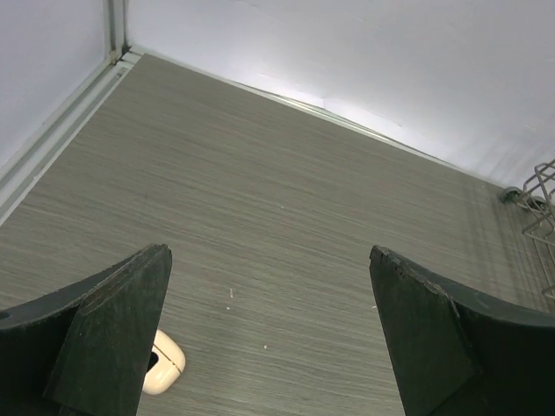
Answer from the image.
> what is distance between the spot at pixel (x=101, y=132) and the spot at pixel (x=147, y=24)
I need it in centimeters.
They're about 25.5 cm apart.
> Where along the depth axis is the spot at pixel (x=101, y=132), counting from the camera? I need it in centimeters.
About 44.9 cm from the camera.
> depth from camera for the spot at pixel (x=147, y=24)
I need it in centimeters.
The spot at pixel (x=147, y=24) sits about 58.6 cm away.
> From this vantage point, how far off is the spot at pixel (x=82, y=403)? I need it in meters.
Somewhere near 0.081 m.
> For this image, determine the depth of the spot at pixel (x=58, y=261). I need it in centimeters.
33.8 cm, roughly.
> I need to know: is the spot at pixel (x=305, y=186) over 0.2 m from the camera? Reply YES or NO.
YES
